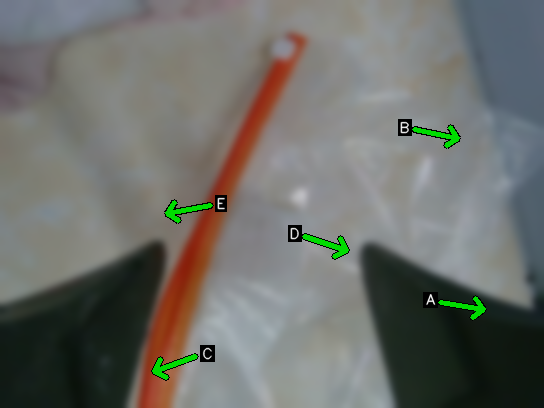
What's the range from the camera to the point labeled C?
0.166 m

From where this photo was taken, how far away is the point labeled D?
0.251 m

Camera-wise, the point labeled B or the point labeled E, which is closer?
the point labeled E

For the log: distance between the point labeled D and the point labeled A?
0.175 m

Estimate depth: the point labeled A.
0.076 m

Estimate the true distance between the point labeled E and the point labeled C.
0.088 m

